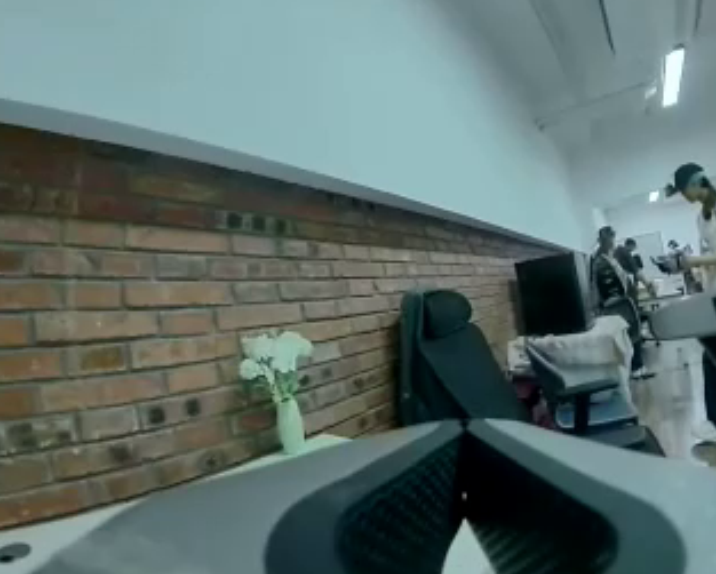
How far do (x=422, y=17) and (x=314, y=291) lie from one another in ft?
4.86

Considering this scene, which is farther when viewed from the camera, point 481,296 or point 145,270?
point 481,296

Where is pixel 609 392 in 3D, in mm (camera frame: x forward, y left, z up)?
(1374, -1185, -555)

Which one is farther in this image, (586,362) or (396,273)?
(586,362)

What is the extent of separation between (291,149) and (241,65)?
233mm

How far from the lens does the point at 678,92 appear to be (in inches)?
88.42

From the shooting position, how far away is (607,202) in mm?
3505

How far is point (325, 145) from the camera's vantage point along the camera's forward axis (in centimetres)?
89.9

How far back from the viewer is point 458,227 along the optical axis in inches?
65.59

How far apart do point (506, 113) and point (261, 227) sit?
2168mm

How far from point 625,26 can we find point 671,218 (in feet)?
9.40

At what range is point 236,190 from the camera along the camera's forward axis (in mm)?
870

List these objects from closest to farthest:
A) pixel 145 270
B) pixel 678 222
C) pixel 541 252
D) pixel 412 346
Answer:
pixel 145 270
pixel 412 346
pixel 541 252
pixel 678 222

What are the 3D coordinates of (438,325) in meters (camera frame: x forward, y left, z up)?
(1.061, -0.245, -0.125)

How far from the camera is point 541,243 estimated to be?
7.797 ft

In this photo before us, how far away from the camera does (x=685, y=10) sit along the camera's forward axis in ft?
4.17

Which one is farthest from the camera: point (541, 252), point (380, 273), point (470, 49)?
point (541, 252)

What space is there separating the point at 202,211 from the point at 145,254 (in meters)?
0.17

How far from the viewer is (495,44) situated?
2.33 m

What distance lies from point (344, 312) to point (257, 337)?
29.4 centimetres

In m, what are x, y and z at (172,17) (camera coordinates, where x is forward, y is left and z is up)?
(0.603, 0.428, 0.545)

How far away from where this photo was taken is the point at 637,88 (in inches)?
98.22
